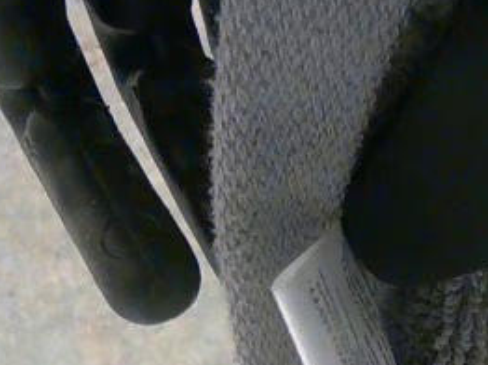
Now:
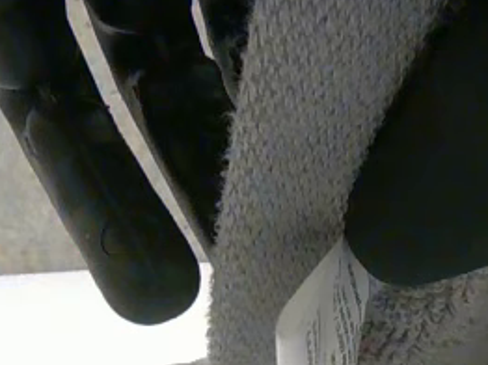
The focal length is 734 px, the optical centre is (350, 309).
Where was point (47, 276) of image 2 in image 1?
out of view
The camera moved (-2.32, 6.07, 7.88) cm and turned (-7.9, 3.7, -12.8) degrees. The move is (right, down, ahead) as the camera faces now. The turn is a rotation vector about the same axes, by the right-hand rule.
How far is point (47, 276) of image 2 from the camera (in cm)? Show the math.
Same point in image 1: out of view, so can't triangulate
Depth ≈ 62.0 cm
